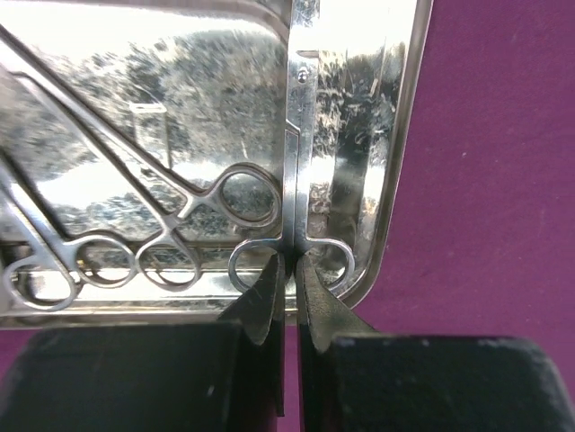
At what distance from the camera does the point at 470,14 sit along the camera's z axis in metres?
0.12

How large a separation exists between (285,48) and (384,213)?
75mm

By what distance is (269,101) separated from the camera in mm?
127

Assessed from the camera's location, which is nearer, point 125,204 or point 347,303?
point 125,204

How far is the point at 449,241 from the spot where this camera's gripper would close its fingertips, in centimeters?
7.6

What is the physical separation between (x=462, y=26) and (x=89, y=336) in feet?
0.47

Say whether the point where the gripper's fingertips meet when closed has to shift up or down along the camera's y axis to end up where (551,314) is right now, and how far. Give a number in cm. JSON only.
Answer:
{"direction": "down", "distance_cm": 3.3}

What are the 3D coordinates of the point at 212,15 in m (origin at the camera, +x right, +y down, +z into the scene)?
(-0.027, -0.067, 0.114)

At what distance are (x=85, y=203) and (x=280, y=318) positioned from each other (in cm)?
10.1

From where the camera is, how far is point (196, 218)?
145mm

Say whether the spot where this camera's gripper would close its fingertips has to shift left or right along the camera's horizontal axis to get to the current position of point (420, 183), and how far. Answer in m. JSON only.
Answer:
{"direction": "right", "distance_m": 0.055}

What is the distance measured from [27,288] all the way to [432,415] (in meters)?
0.18

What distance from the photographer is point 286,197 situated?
0.14 m

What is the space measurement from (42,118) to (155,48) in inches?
1.90

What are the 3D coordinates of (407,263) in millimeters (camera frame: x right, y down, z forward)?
(53, 20, 168)

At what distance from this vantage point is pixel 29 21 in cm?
11.1

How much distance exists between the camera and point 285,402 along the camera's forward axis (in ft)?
0.67

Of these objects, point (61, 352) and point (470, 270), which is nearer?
point (61, 352)

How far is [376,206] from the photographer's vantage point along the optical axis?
0.15 meters

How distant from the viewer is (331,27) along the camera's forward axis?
0.379ft

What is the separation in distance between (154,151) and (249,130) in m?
0.04

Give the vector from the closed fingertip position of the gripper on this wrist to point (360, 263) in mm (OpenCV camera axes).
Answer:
(31, 1, 8)

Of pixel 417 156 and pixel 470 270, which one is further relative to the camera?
pixel 470 270

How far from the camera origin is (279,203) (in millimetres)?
144

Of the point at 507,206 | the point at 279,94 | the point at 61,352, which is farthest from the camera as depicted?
the point at 507,206

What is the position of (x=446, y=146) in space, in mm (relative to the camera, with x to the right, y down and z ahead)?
(62, -31, 144)

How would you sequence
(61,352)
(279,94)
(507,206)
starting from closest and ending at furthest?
1. (61,352)
2. (279,94)
3. (507,206)
